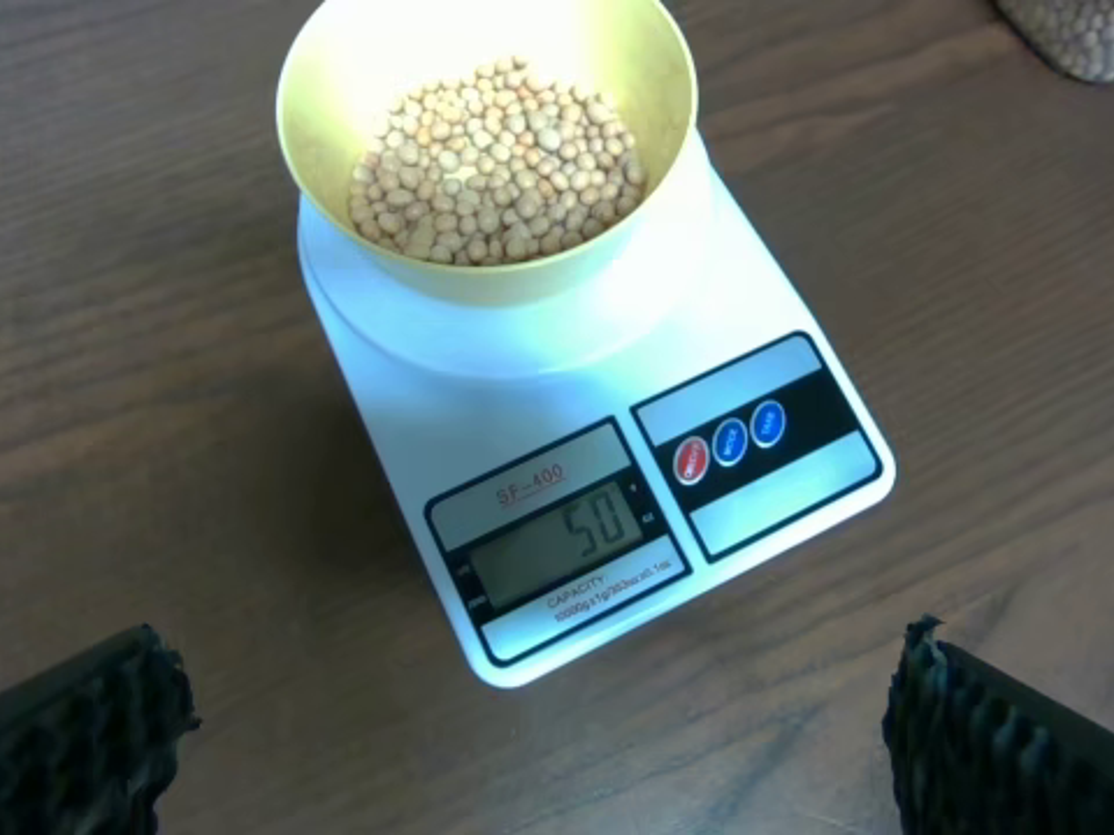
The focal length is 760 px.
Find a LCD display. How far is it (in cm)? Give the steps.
Pixel: (562, 539)
Edge pixels: (480, 581), (628, 508)
Span in the image = √((628 - 480)² + (581 - 508)²) = 165 px
Actual span ≈ 5.1 cm
Depth = focal length × actual span / span in the image = 760 × 5.1 / 165 = 23.5 cm
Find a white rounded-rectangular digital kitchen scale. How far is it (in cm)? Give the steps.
Pixel: (783, 502)
Edge pixels: (381, 458), (773, 262)
Span in the image = √((773 - 381)² + (458 - 262)²) = 438 px
Actual span ≈ 15.0 cm
Depth = focal length × actual span / span in the image = 760 × 15.0 / 438 = 26.0 cm
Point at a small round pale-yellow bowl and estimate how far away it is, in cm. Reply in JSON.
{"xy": [660, 117], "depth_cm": 23.3}
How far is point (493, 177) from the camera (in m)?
0.241
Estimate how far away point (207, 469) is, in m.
0.260
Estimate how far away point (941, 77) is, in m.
0.322
